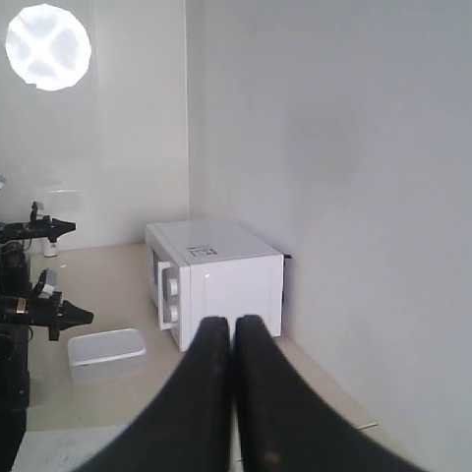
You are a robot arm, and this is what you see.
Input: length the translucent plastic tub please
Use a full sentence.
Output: Lengthwise, the translucent plastic tub comes in at around 0.18 metres.
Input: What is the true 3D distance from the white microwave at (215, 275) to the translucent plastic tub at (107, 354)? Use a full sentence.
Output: The white microwave and the translucent plastic tub sit about 0.32 metres from each other.
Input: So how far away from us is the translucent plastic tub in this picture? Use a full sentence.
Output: The photo places the translucent plastic tub at a depth of 1.17 metres.
